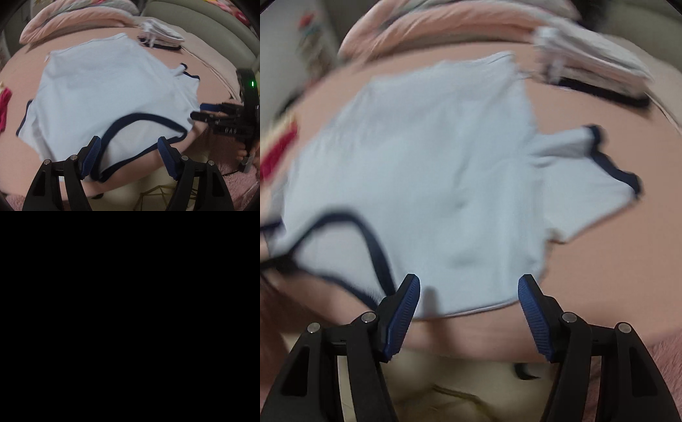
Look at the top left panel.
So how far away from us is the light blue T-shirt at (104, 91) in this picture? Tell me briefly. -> Depth: 19.4cm.
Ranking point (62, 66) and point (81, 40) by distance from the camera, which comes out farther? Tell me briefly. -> Probably point (81, 40).
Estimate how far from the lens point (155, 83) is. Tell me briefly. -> Roughly 21.7cm from the viewpoint.
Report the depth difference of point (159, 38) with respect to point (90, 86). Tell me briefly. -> About 11.8cm further away.
